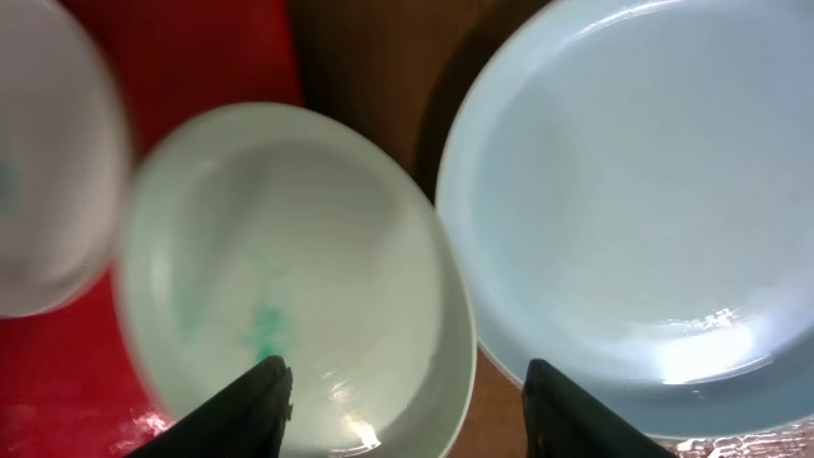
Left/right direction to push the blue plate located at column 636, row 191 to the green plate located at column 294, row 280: left.
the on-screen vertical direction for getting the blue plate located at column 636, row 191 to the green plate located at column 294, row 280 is down
